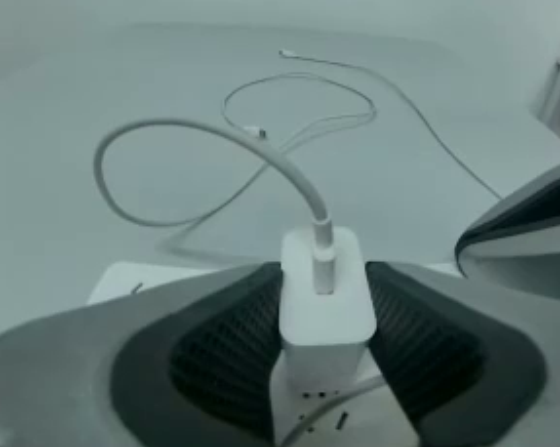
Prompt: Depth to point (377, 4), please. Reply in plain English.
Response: 74.0 cm.

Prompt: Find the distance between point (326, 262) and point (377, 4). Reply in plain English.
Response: 100.4 cm

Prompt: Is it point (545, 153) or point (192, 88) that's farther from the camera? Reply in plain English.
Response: My answer is point (192, 88).

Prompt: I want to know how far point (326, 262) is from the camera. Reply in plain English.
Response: Its depth is about 10.0 cm.

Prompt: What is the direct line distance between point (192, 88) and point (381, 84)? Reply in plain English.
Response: Straight line: 30.8 cm.

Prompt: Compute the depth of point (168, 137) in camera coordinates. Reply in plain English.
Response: About 30.9 cm from the camera.

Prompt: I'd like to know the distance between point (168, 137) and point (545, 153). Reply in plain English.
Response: Best guess: 45.9 cm.

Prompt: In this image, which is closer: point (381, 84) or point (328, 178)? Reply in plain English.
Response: It's point (328, 178).

